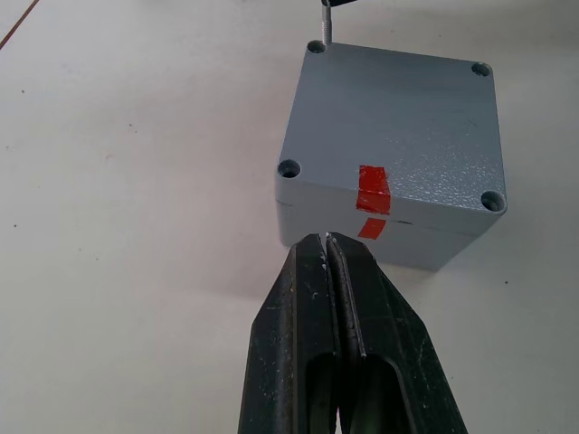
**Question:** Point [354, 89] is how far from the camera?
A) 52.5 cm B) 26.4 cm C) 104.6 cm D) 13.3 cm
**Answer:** D

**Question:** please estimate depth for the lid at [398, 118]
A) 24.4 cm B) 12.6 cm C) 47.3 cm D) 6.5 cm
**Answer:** B

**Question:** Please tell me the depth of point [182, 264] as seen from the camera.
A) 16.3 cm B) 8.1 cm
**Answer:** A

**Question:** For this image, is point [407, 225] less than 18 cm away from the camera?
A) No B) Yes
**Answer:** B

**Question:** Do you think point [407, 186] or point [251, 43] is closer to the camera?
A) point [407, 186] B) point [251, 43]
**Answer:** A

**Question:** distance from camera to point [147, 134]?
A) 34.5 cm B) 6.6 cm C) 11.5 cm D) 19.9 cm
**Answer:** D

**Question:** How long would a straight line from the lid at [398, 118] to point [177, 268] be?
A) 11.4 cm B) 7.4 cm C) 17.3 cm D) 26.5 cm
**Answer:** A

